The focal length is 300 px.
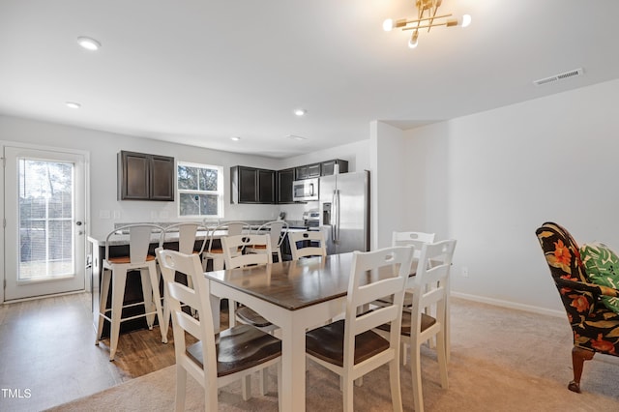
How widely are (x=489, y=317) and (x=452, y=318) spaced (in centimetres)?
42

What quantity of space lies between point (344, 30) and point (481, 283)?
343 cm

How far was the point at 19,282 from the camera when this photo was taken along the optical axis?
3.91 metres

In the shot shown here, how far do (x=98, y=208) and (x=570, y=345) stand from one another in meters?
5.86

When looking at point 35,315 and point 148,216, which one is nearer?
point 35,315

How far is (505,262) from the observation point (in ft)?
11.8

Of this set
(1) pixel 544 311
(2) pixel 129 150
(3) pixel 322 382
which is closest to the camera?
(3) pixel 322 382

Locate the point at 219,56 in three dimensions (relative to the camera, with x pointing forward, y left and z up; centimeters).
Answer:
(244, 75, 123)

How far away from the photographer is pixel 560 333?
2.80m

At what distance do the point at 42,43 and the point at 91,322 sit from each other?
2.66 m

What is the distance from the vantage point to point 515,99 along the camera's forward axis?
336 cm

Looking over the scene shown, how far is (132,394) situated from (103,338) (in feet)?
3.84

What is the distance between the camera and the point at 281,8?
1.87m

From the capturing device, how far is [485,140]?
3.76 meters

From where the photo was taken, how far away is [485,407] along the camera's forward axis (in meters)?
1.75

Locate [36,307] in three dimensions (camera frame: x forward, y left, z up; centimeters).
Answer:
(367, 340, -126)

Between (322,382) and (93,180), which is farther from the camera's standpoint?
(93,180)

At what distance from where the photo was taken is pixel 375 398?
1.83 m

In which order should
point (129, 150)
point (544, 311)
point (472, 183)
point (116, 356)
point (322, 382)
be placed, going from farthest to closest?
point (129, 150) > point (472, 183) > point (544, 311) > point (116, 356) > point (322, 382)

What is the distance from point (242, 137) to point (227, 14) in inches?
122

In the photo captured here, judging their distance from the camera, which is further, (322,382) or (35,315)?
(35,315)

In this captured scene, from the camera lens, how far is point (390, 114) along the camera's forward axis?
3.87 metres

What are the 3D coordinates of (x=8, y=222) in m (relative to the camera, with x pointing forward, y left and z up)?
(3.85, 3.93, -0.22)
